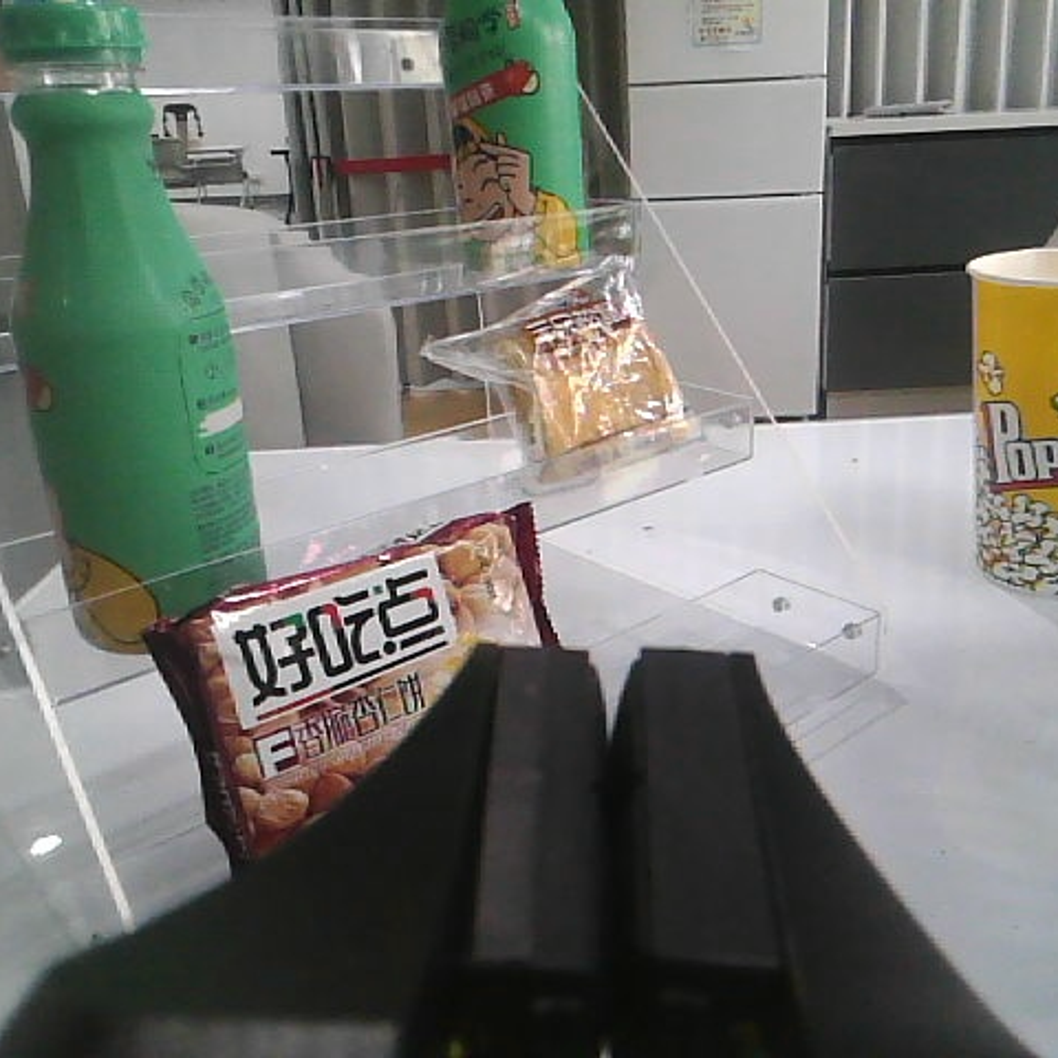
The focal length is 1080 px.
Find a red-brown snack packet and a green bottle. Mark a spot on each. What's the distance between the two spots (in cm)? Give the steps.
Red-brown snack packet: pixel (300, 673), depth ≈ 34.7 cm
Green bottle: pixel (120, 331), depth ≈ 33.5 cm
Gap in the image plane ≈ 11.9 cm
Depth gap = 34.7 - 33.5 = 1.2 cm
Distance = √(gap in the image plane² + depth gap²) = √(11.9² + 1.2²) = 12.0 cm
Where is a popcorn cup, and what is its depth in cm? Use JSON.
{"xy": [1045, 450], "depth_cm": 57.2}
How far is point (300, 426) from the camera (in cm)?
158.2
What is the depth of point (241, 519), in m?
0.376
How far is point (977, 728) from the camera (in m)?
0.482
